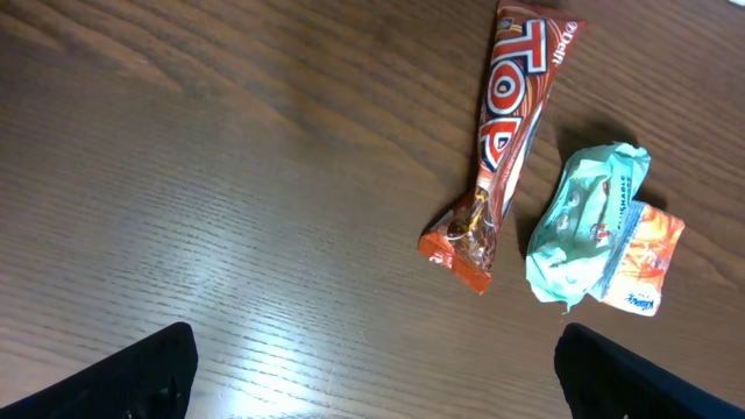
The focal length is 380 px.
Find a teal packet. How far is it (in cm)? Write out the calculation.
Position in the image: (577, 232)
Endpoints: (545, 301), (621, 143)
Size in the image = sqrt((621 - 545)^2 + (301 - 143)^2) = 175 px
Physical size: about 11.4 cm
Distance from the camera = focal length * physical size / size in the image = 380 * 11.4 / 175 = 24.8 cm
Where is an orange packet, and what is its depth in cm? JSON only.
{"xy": [537, 34], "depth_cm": 21.4}
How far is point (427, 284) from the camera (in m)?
0.266
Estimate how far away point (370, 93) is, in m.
0.233
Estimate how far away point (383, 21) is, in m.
0.226
